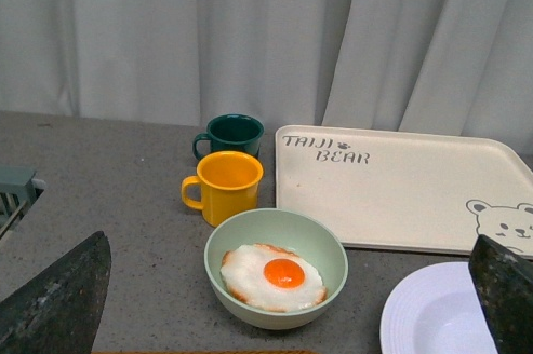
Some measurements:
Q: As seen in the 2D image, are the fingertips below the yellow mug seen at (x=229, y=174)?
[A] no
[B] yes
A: B
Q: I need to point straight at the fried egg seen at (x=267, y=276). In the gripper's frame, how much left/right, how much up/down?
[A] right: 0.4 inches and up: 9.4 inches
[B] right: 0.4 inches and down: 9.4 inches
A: B
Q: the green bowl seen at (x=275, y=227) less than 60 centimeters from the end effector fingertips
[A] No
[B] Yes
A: B
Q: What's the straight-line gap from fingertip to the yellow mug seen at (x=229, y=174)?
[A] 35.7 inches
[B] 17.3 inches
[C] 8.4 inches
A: B
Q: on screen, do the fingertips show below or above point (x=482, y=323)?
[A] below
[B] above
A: B
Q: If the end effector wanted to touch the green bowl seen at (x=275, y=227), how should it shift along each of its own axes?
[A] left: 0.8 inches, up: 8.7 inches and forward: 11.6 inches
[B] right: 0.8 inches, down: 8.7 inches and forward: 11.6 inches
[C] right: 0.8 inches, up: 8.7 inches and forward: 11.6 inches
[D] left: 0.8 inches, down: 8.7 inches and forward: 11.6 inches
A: B
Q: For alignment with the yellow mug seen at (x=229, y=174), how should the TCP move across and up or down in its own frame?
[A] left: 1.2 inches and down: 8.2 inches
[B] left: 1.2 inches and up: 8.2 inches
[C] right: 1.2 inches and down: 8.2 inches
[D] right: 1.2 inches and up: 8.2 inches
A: A
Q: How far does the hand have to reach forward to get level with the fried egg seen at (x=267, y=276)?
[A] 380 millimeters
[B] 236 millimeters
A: B
